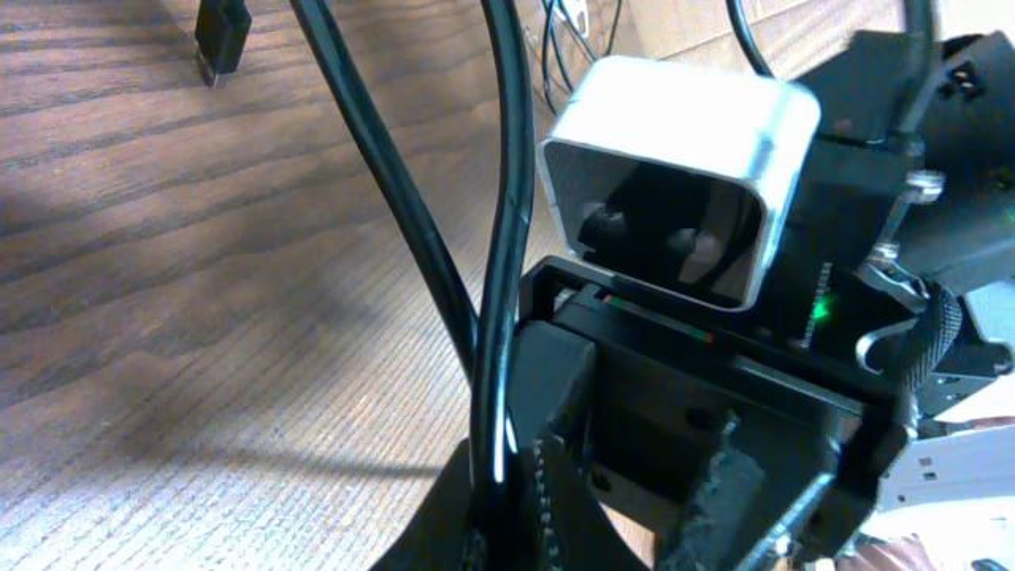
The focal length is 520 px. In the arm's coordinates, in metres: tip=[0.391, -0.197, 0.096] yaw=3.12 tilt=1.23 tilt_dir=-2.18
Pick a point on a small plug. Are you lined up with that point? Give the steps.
Small plug: at (227, 32)
Where the gripper would land if lowered vertically: (199, 485)
Gap right in the picture ≈ -0.039 m, after correcting for the viewing angle (in raw pixels, the point is right of the landing spot)
Gap up in the picture ≈ 0.131 m
Picture right, in the arm's axes = (cos(yaw), sin(yaw)) = (cos(3.12), sin(3.12)) = (-1.000, 0.022)
Picture up, in the arm's axes = (-sin(yaw), cos(yaw)) = (-0.022, -1.000)
Move = gap right * picture right + gap up * picture up = -0.039 * (-1.000, 0.022) + 0.131 * (-0.022, -1.000) = (0.036, -0.132) m
Goal = tip + move = (0.391, -0.197) + (0.036, -0.132) = (0.427, -0.329) m
Length of the move = sqrt(0.036^2 + (-0.132)^2) = 0.137 m
Lined up (within 0.02 m)? 0.137 >= 0.02, so no
